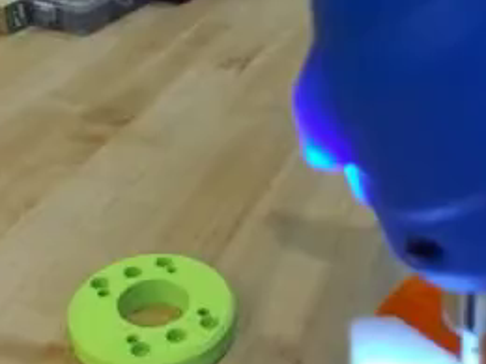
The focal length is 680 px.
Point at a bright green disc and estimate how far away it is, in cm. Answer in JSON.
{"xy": [156, 350], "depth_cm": 34.2}
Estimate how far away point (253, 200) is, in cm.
48.7
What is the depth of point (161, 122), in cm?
56.7
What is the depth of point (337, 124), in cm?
8.9
